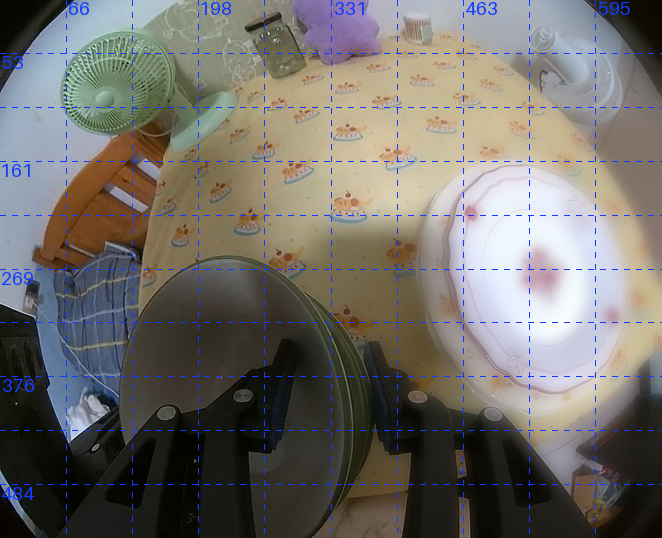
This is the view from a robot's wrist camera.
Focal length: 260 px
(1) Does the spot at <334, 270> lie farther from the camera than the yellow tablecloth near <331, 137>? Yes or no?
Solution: No.
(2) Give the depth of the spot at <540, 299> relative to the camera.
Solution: 5.7 inches.
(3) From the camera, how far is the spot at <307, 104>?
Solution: 12.4 inches.
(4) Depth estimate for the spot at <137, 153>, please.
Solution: 18.3 inches.
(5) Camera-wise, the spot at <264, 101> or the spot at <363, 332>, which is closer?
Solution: The spot at <363, 332>.
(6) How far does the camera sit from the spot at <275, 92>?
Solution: 13.9 inches.
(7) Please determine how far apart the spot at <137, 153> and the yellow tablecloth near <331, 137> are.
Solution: 22.3 inches.
